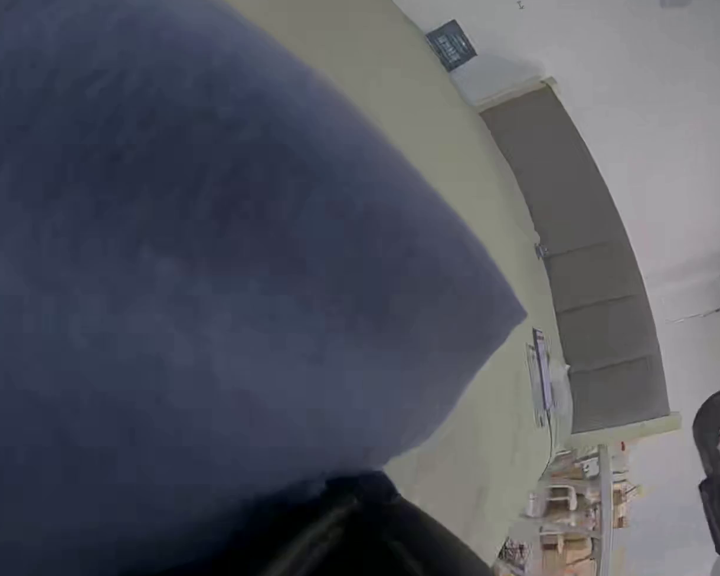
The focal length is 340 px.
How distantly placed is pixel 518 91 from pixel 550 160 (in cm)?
34.8

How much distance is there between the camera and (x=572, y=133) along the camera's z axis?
87.3 centimetres

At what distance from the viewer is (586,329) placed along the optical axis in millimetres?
734

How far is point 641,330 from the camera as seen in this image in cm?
64.9

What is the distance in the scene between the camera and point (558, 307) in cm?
79.1

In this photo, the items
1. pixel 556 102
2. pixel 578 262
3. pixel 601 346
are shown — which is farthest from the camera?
pixel 556 102

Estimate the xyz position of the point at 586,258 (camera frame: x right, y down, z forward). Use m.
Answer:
(0.612, -0.100, 0.776)

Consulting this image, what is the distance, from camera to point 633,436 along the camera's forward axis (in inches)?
23.94

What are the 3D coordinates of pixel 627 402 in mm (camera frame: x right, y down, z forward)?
(669, 260, 625)

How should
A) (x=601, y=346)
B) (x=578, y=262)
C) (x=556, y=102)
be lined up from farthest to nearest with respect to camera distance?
(x=556, y=102)
(x=578, y=262)
(x=601, y=346)

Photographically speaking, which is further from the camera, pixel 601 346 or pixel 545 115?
pixel 545 115

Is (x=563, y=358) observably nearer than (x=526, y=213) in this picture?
Yes

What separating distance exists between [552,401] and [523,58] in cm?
113.2

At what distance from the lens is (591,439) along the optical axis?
667 millimetres

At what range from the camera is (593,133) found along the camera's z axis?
1.24 meters

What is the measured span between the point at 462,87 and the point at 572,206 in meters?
0.60

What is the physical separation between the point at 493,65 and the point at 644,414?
3.890 ft

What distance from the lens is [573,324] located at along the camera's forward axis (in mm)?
755

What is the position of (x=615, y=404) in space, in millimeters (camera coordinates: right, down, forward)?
(640, 268, 639)

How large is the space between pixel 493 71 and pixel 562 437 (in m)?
1.20

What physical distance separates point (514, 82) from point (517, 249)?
88.3cm

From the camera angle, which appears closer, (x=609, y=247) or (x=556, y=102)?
(x=609, y=247)

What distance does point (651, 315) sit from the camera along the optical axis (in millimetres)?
643
